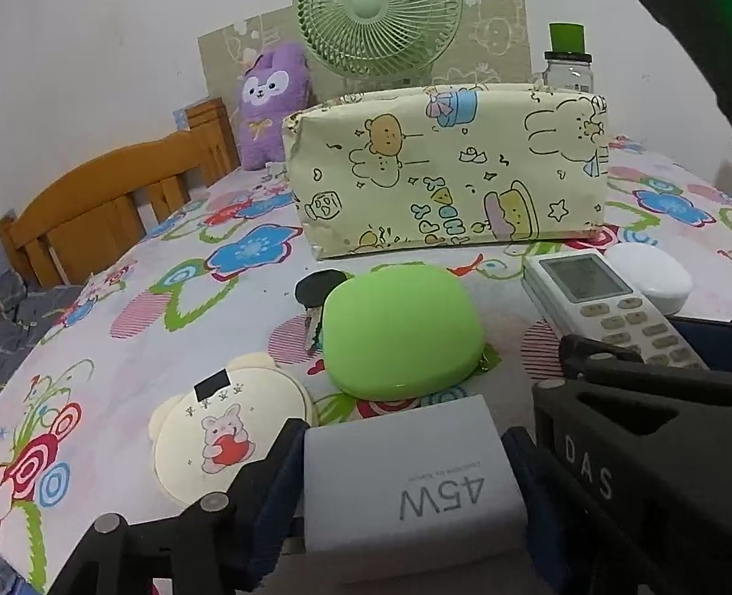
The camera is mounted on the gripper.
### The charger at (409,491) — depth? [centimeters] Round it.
Close to 9 cm.

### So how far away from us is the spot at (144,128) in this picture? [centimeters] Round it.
It's roughly 69 cm from the lens.

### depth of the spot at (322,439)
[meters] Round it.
0.11 m or so.

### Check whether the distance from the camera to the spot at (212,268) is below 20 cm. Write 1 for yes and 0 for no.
0

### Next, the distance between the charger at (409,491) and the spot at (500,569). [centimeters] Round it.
Looks like 4 cm.

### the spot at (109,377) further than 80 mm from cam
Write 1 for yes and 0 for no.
1

